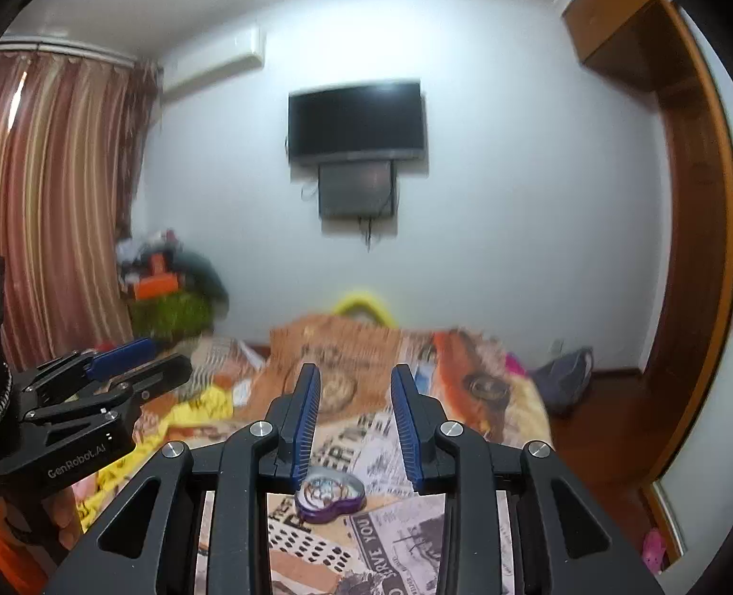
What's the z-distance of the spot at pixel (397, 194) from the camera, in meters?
1.477 m.
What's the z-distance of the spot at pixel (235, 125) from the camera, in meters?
1.499 m.
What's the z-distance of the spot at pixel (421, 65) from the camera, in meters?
1.239 m.
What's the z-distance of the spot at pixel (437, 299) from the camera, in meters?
1.598 m.
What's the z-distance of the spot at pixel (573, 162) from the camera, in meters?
1.227 m.
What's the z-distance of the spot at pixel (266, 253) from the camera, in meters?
1.690 m.
